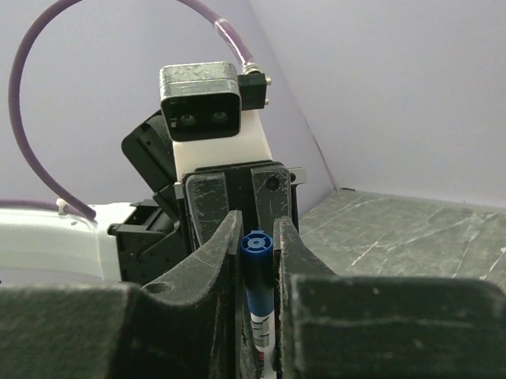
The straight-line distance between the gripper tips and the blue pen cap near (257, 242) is 2.9cm.
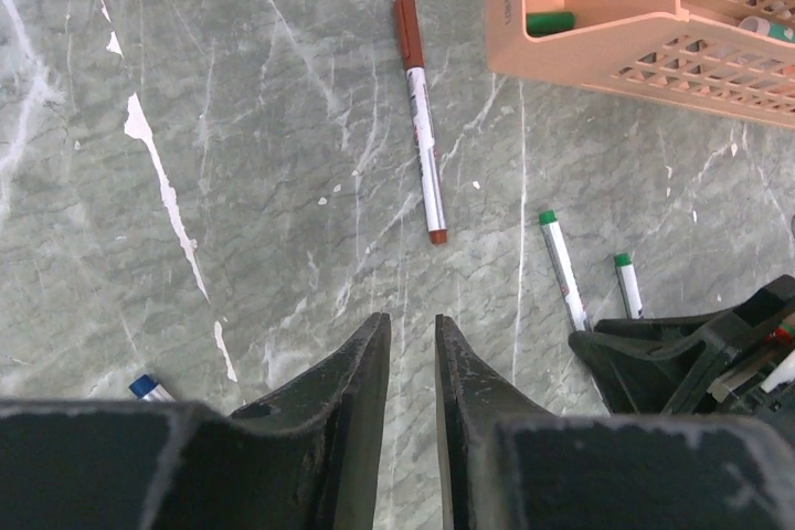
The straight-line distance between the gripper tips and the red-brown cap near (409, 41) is 18.7cm.
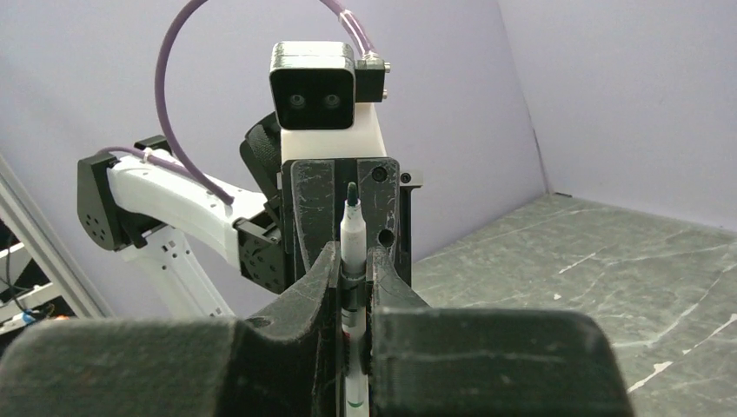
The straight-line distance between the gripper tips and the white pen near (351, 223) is 3.3cm.
